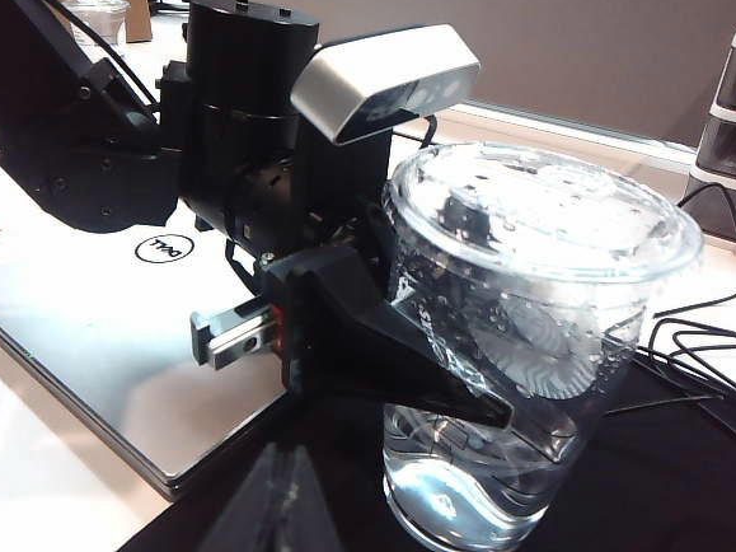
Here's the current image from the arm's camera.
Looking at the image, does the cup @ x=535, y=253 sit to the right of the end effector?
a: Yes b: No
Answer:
a
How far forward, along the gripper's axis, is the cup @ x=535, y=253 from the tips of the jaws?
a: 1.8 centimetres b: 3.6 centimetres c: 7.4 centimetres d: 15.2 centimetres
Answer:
c
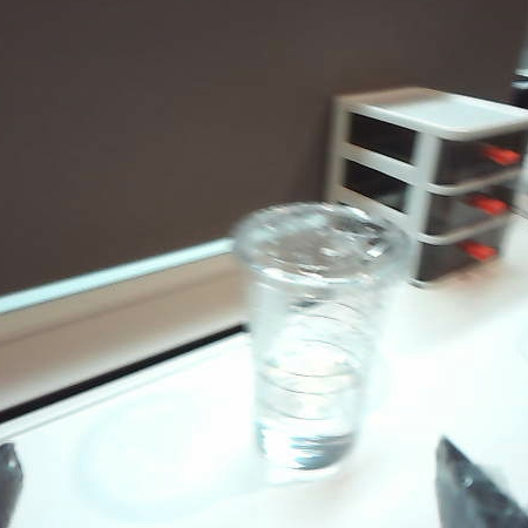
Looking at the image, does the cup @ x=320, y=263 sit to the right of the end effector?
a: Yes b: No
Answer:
a
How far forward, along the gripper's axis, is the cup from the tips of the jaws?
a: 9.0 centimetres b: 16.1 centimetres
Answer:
b
